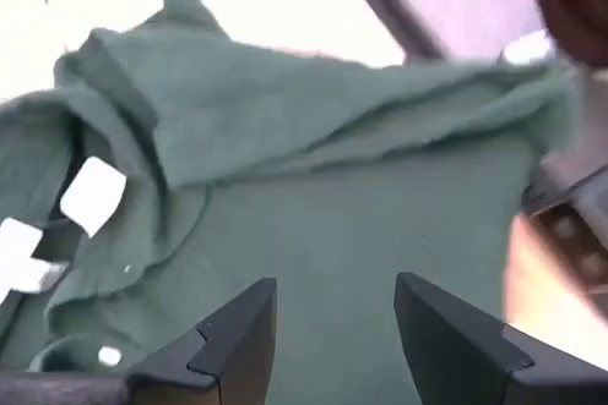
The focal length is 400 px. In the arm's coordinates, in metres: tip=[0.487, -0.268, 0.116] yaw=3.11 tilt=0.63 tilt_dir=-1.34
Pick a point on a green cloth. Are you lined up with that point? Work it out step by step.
Green cloth: pixel (326, 173)
Spot straight below the gripper: (362, 308)
Gap right in the picture ≈ -0.017 m
Gap up in the picture ≈ 0.071 m
Picture right, in the arm's axes = (cos(yaw), sin(yaw)) = (cos(3.11), sin(3.11)) = (-1.000, 0.032)
Picture up, in the arm's axes = (-sin(yaw), cos(yaw)) = (-0.032, -1.000)
Move = gap right · picture right + gap up · picture up = -0.017 · (-1.000, 0.032) + 0.071 · (-0.032, -1.000) = (0.015, -0.072) m
Target = tip + move = (0.487, -0.268) + (0.015, -0.072) = (0.502, -0.340) m
Length of the move = √(0.015² + (-0.072)²) = 0.074 m
Lined up (within 0.02 m)? 0.074 ≥ 0.02, so no
